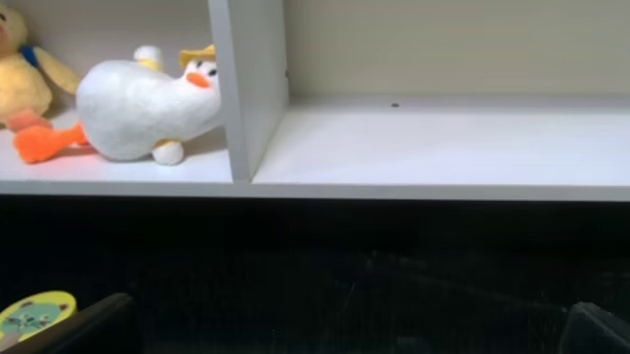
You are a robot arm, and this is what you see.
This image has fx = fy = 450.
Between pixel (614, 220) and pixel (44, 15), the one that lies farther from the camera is pixel (44, 15).
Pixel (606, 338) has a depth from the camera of 79 millimeters.
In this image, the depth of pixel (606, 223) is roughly 373 millimeters.
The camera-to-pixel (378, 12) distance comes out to 430 millimeters.
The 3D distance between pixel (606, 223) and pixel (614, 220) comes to 8 millimeters.
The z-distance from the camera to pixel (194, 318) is 326 millimeters.
